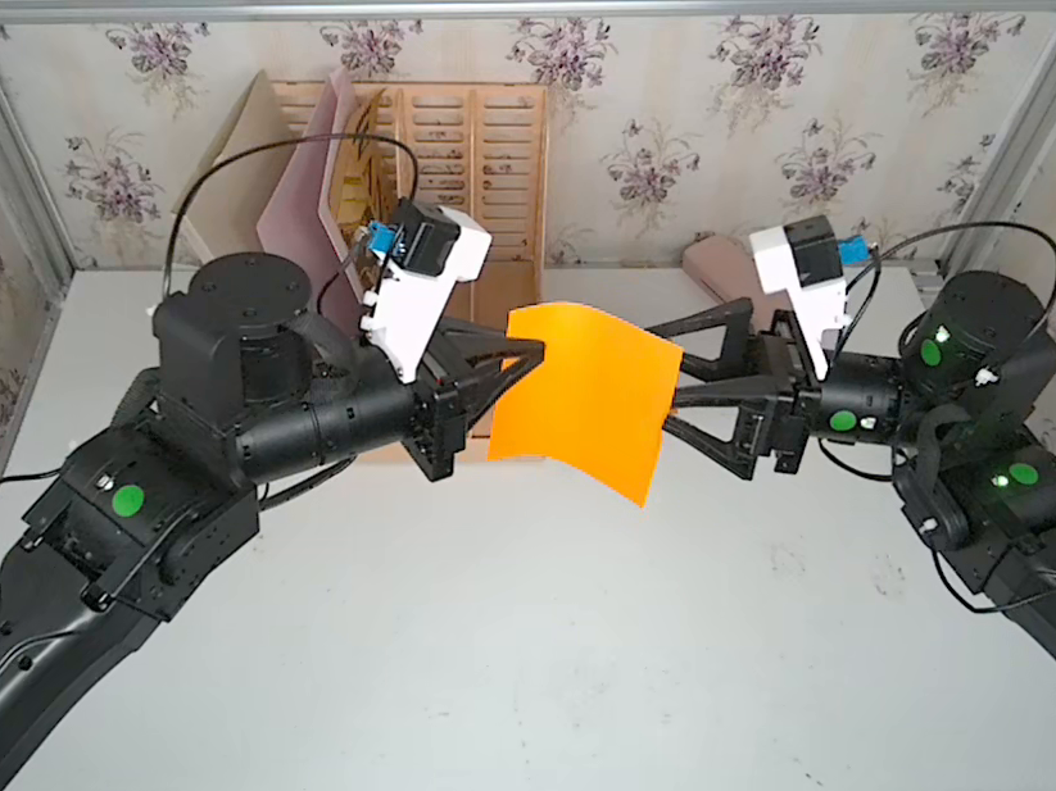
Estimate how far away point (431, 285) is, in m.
0.489
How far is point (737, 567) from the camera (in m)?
0.962
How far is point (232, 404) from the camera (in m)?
0.440
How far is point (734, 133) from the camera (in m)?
1.140
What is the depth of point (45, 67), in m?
1.057
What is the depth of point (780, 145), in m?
1.151
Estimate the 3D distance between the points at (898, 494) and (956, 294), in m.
0.122
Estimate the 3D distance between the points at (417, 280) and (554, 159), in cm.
71.3
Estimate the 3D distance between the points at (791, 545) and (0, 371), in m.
0.928
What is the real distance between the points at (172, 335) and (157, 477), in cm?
7.1
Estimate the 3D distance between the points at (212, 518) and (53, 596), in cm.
7.4
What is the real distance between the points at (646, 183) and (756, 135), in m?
0.144
